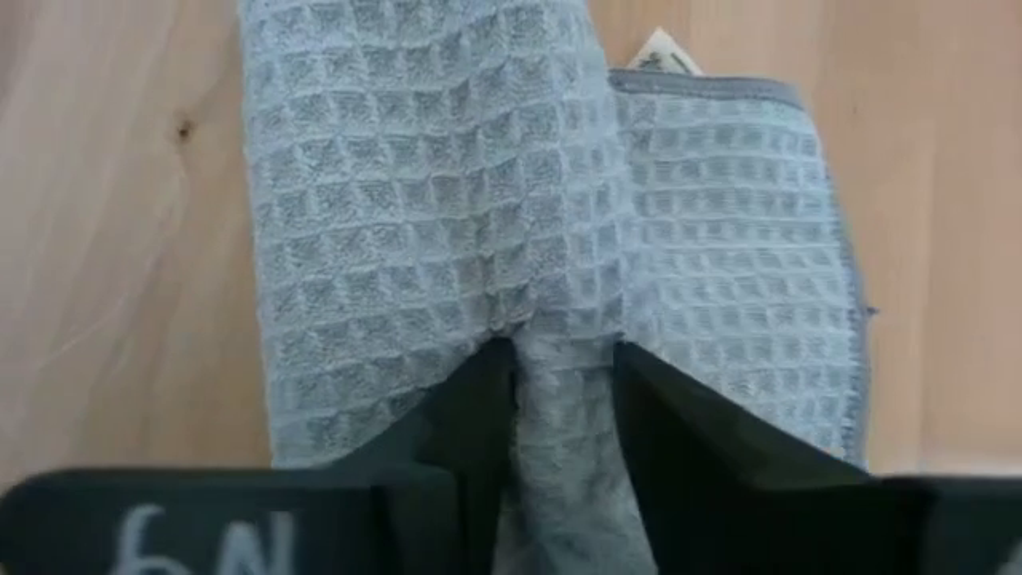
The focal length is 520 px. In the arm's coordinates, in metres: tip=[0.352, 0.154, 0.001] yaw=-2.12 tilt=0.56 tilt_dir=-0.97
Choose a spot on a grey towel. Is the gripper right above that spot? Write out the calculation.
Grey towel: pixel (558, 360)
Where the gripper would land: (560, 377)
Gap right in the image ≈ -0.003 m
Gap up in the image ≈ 0.004 m
Image right, in the arm's axes = (cos(yaw), sin(yaw)) = (cos(-2.12), sin(-2.12)) = (-0.522, -0.853)
Image up, in the arm's axes = (-sin(yaw), cos(yaw)) = (0.853, -0.522)
Move = gap right * image right + gap up * image up = -0.003 * (-0.522, -0.853) + 0.004 * (0.853, -0.522) = (0.005, 0.000) m
Goal = tip + move = (0.352, 0.154) + (0.005, 0.000) = (0.357, 0.154) m
Length of the move = sqrt(0.005^2 + 0.000^2) = 0.005 m
Lined up (within 0.02 m)? 0.005 < 0.02, so yes
